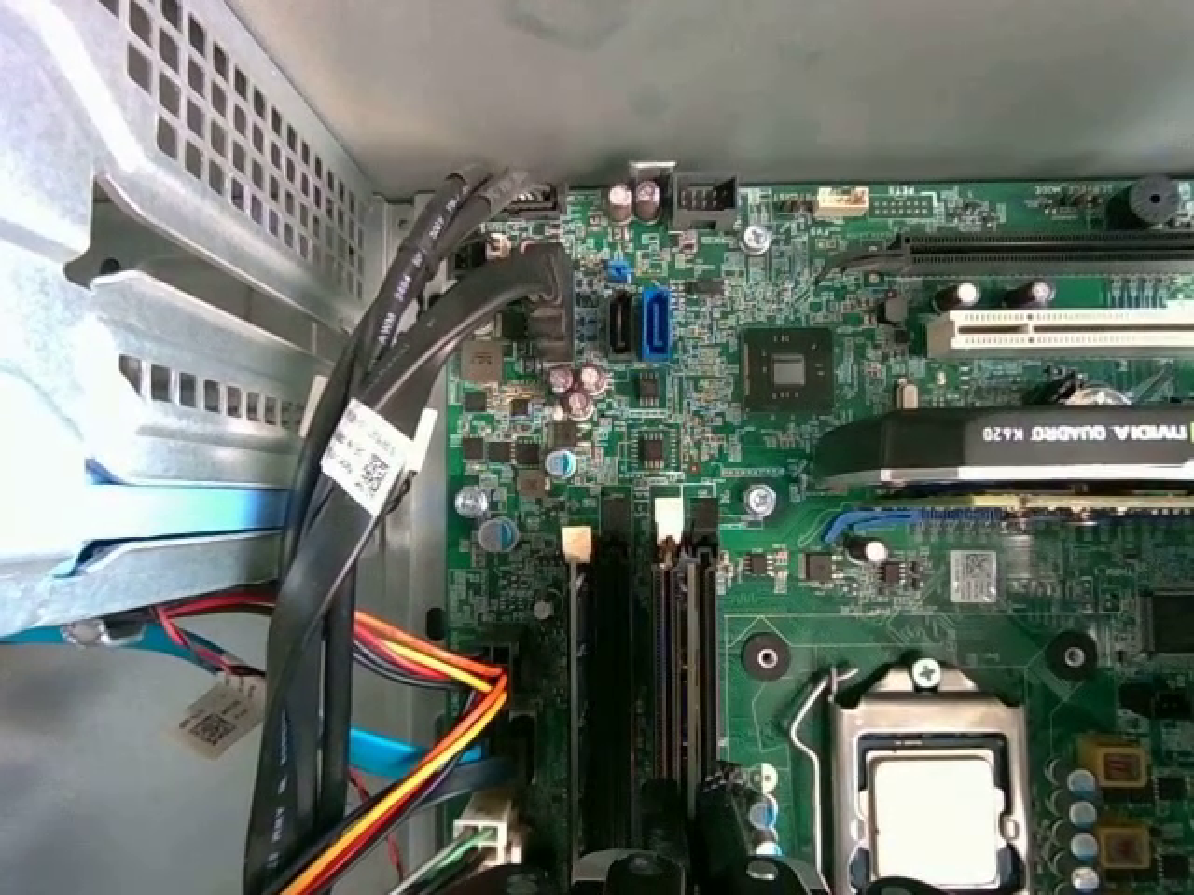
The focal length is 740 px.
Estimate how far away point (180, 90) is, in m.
0.114
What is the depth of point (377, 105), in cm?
15.7
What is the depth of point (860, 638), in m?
0.182
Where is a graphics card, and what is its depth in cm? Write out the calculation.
Location: (1010, 450)
Edges: (1003, 408), (1004, 480)
Size in the image = sqrt((1004 - 1003)**2 + (480 - 408)**2) = 72 px
True size ~ 1.1 cm
Depth = focal length * true size / size in the image = 740 * 1.1 / 72 = 11.3 cm
